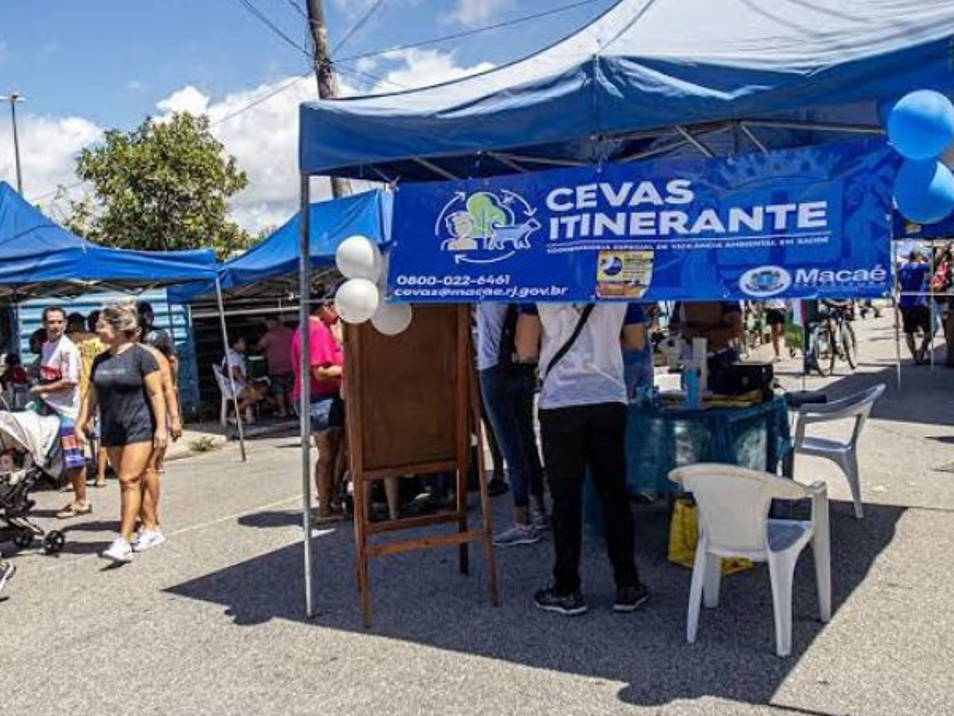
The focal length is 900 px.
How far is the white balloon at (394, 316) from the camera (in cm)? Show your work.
Endpoints: (370, 320), (412, 320)
Real size ≈ 21.6 cm
Size in the image = 412 − 370 = 42 px
Depth = focal length × real size / size in the image = 900 × 21.6 / 42 = 462.9 cm
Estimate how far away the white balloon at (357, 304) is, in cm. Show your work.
Endpoints: (333, 301), (380, 301)
Real size ≈ 23.2 cm
Size in the image = 380 − 333 = 47 px
Depth = focal length × real size / size in the image = 900 × 23.2 / 47 = 444.3 cm
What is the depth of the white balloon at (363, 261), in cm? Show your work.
Endpoints: (334, 258), (384, 258)
Real size ≈ 25.5 cm
Size in the image = 384 − 334 = 50 px
Depth = focal length × real size / size in the image = 900 × 25.5 / 50 = 459.0 cm
